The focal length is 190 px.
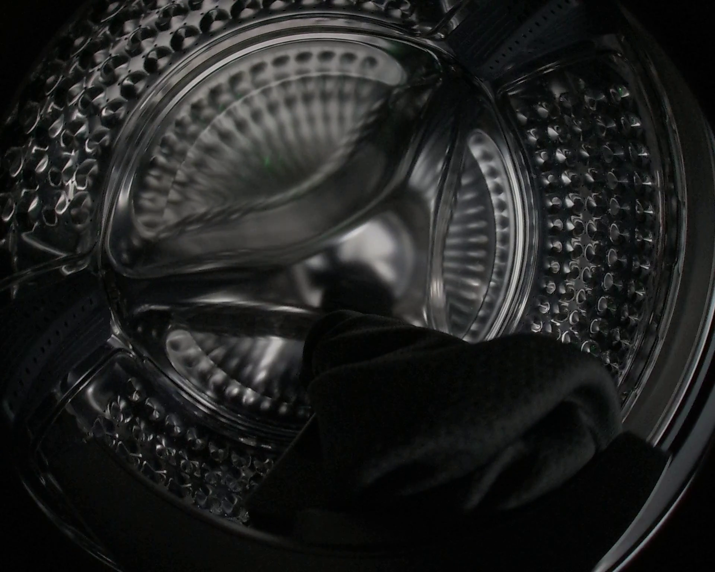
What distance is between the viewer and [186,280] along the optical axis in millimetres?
118
